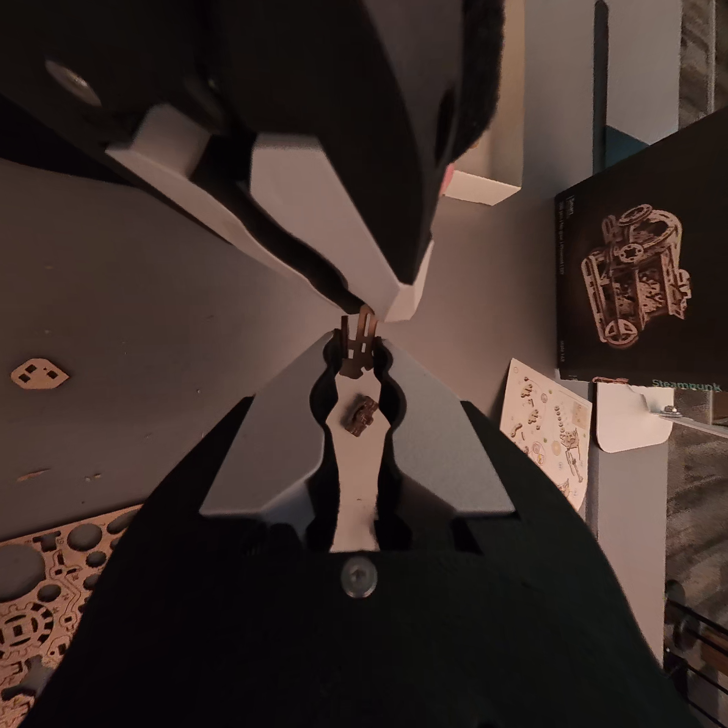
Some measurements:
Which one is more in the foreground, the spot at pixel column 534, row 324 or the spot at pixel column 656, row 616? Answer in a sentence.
Of the spot at pixel column 534, row 324 and the spot at pixel column 656, row 616, the lower depth value goes to the spot at pixel column 534, row 324.

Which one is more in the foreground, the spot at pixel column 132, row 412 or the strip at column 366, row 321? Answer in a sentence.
Of the spot at pixel column 132, row 412 and the strip at column 366, row 321, the lower depth value goes to the strip at column 366, row 321.

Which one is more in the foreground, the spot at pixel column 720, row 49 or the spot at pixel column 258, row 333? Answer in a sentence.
Of the spot at pixel column 720, row 49 and the spot at pixel column 258, row 333, the lower depth value goes to the spot at pixel column 258, row 333.

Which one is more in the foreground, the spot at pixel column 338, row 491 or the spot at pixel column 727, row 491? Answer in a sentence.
Of the spot at pixel column 338, row 491 and the spot at pixel column 727, row 491, the lower depth value goes to the spot at pixel column 338, row 491.

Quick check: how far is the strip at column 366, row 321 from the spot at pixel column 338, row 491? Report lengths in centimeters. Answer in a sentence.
The straight-line distance between the strip at column 366, row 321 and the spot at pixel column 338, row 491 is 16.3 centimetres.

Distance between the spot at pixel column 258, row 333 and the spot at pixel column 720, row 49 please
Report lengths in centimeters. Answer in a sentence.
The distance of the spot at pixel column 258, row 333 from the spot at pixel column 720, row 49 is about 352.0 centimetres.

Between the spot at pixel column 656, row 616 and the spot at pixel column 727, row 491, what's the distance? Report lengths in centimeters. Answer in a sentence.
distance from the spot at pixel column 656, row 616 to the spot at pixel column 727, row 491 is roughly 271.7 centimetres

